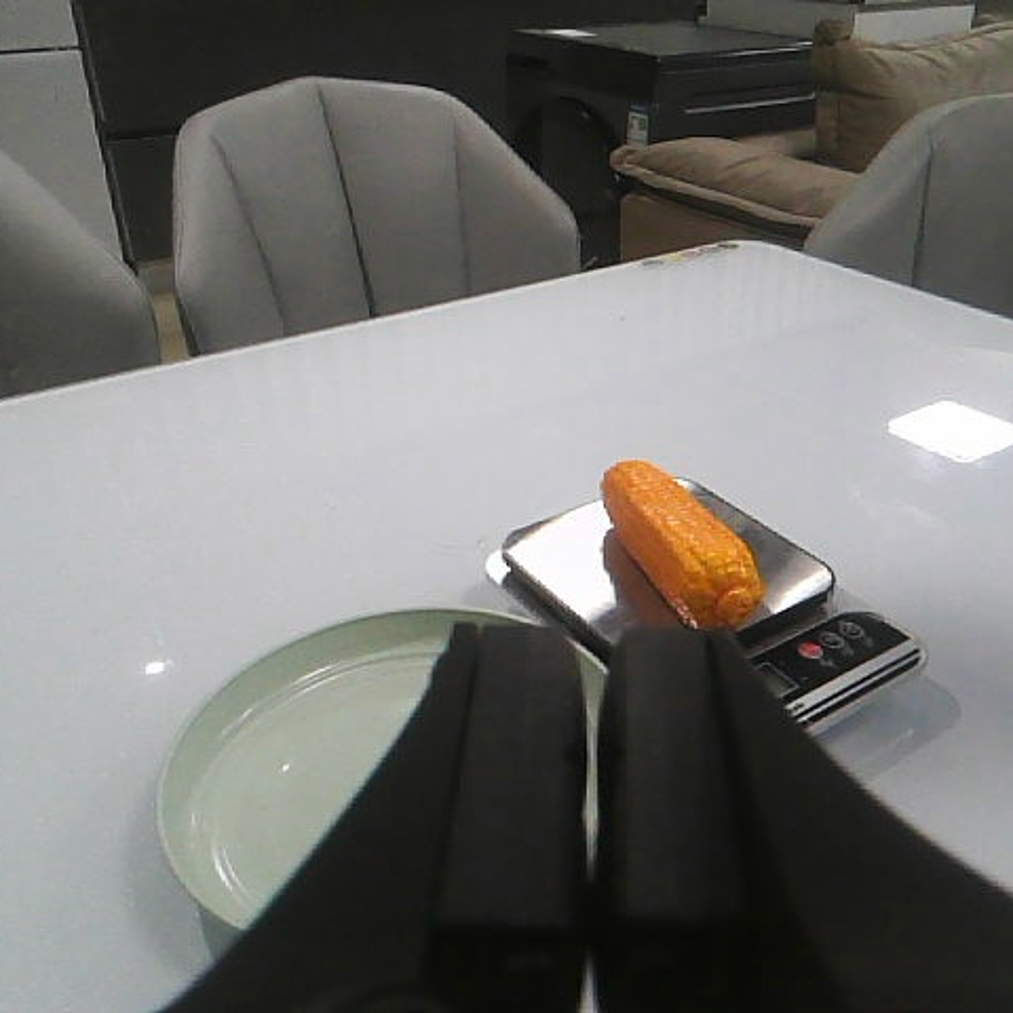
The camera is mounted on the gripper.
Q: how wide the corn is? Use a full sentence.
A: The corn measures 1.7 inches across.
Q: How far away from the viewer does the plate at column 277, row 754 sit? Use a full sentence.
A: The camera depth at the plate at column 277, row 754 is 18.0 inches.
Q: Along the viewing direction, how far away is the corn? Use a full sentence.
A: The distance from the camera to the corn is 19.1 inches.
